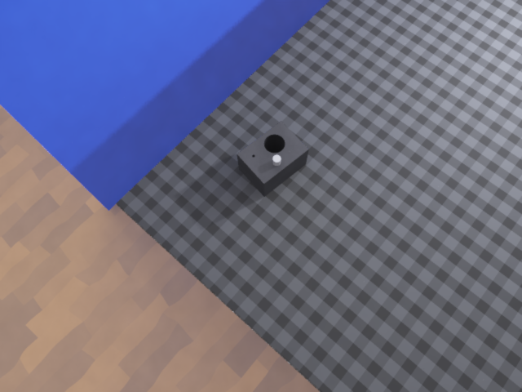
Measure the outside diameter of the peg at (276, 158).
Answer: 0.6 in
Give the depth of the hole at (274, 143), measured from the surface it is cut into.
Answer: 2.4 in
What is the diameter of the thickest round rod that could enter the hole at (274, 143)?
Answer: 1.5 in
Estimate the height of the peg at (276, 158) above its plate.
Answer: 0.6 in
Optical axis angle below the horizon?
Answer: 69°
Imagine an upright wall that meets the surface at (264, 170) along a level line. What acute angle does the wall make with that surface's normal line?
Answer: 0°
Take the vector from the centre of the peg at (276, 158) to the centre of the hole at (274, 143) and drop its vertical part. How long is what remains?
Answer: 1.4 in
